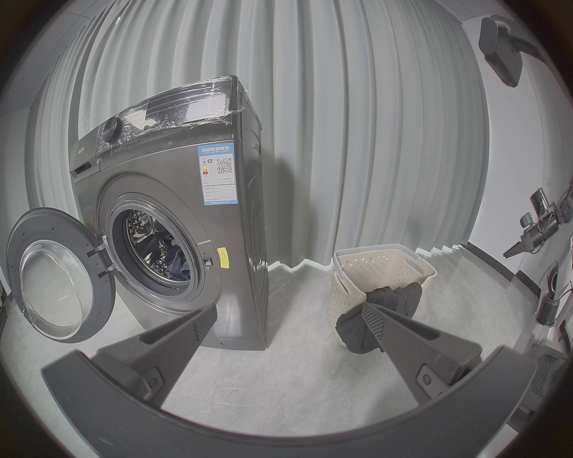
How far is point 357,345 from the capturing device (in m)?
0.384

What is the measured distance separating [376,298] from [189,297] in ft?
1.735

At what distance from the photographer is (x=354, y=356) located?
1.585 feet

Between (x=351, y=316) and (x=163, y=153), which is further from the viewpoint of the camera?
(x=351, y=316)

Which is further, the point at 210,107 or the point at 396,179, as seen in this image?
the point at 396,179

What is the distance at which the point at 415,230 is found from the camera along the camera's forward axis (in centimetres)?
102.8

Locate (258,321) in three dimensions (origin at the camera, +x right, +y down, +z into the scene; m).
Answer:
(-0.085, 0.284, 0.426)

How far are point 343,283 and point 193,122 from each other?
0.570 meters

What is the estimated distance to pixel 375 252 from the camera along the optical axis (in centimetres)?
62.7

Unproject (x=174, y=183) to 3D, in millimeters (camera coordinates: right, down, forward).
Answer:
(-217, -88, 253)

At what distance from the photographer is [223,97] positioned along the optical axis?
196 mm

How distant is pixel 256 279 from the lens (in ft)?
1.336

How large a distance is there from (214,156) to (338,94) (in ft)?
2.572

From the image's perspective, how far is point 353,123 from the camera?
2.370ft

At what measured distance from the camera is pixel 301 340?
574mm

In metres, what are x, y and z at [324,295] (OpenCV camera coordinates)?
(0.217, 0.378, 0.821)

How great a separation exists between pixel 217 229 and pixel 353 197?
826mm

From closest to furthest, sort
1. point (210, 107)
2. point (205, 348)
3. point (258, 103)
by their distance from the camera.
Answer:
1. point (210, 107)
2. point (205, 348)
3. point (258, 103)

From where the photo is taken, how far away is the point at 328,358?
0.493 m

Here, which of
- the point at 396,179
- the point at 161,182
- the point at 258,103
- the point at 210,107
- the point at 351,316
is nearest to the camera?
the point at 210,107

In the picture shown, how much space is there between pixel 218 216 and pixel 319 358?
639mm

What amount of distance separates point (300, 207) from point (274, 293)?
515 millimetres

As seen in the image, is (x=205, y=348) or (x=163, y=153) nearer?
(x=163, y=153)
